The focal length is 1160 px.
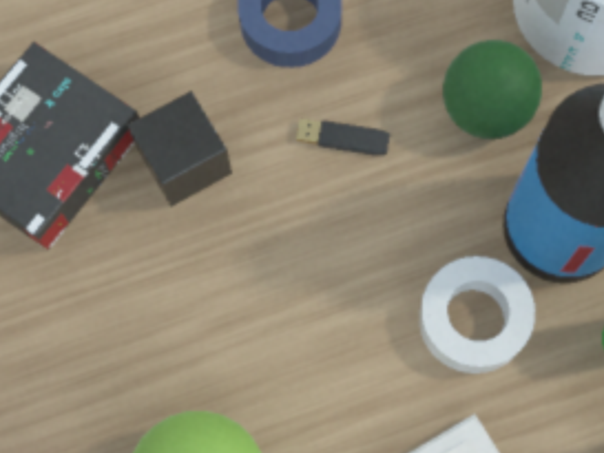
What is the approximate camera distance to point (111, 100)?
0.612 metres

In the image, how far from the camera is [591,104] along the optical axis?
1.607 ft

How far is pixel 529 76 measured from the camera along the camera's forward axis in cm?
59.3

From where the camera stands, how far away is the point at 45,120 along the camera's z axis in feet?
1.999

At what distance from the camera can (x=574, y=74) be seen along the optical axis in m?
0.644
